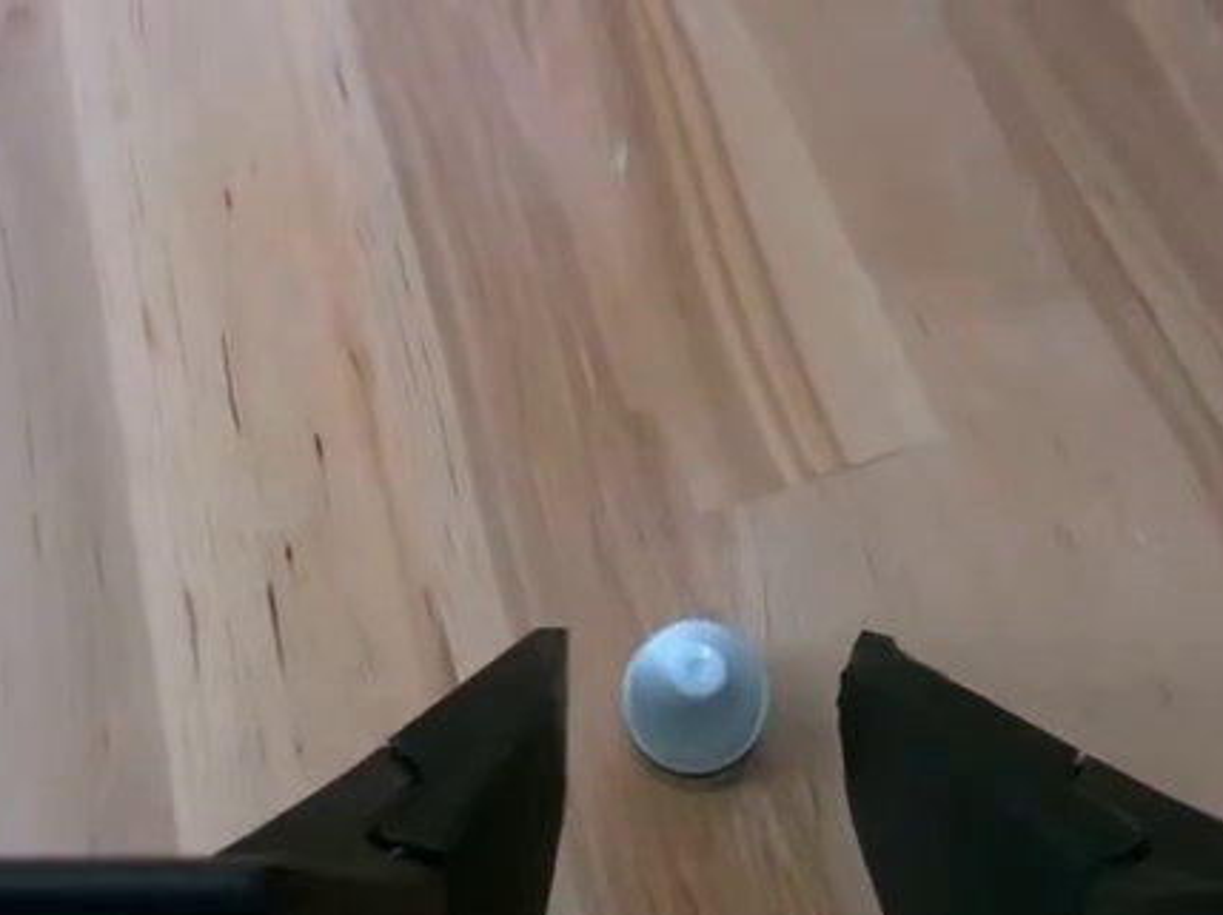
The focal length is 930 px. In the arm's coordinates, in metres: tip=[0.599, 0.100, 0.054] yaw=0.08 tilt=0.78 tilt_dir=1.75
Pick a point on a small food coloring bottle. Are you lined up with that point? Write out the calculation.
Small food coloring bottle: at (694, 699)
Where the gripper would land if lowered straight down: (722, 681)
Gap right in the picture ~ -0.003 m
Gap up in the picture ~ -0.005 m
Picture right, in the arm's axes = (cos(yaw), sin(yaw)) = (cos(0.08), sin(0.08)) = (0.997, 0.080)
Picture up, in the arm's axes = (-sin(yaw), cos(yaw)) = (-0.080, 0.997)
Move = gap right * picture right + gap up * picture up = -0.003 * (0.997, 0.080) + (-0.005) * (-0.080, 0.997) = (-0.003, -0.005) m
Target = tip + move = (0.599, 0.100) + (-0.003, -0.005) = (0.596, 0.095) m
Length of the move = sqrt((-0.003)**2 + (-0.005)**2) = 0.006 m
Lined up (within 0.02 m)? 0.006 < 0.02, so yes
